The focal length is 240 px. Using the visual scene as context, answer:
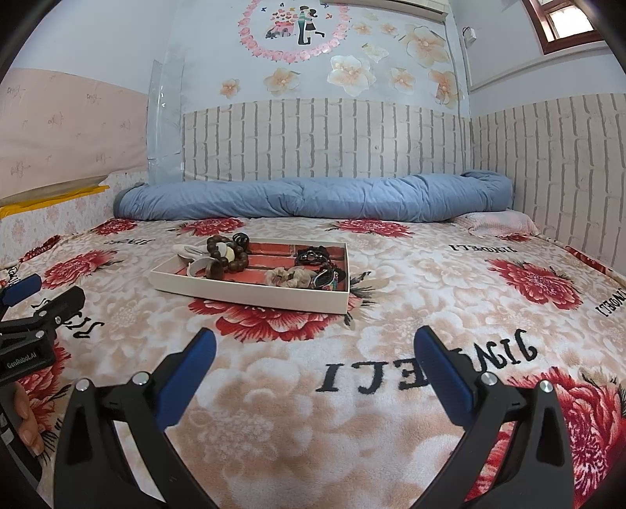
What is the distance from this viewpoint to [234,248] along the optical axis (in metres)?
0.474

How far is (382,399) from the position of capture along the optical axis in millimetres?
180

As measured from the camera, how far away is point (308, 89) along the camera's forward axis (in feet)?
3.722

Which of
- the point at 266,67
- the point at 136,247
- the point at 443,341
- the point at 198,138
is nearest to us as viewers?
the point at 443,341

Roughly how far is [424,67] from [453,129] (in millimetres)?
449

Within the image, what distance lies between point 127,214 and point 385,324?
4.157ft

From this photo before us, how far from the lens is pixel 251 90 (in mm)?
1134

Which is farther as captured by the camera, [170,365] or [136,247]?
[136,247]

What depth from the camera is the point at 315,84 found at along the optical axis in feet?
3.676

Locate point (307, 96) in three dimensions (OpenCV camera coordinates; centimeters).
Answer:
(-3.8, -90.5, 115.0)

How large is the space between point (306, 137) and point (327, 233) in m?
0.816

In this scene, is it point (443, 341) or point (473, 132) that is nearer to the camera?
point (443, 341)

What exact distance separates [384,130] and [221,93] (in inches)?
39.34

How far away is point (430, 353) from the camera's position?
0.089 meters

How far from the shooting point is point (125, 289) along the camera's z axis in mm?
343

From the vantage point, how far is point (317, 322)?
0.309 meters

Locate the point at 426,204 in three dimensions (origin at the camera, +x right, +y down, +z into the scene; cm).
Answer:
(45.4, -21.1, 88.4)
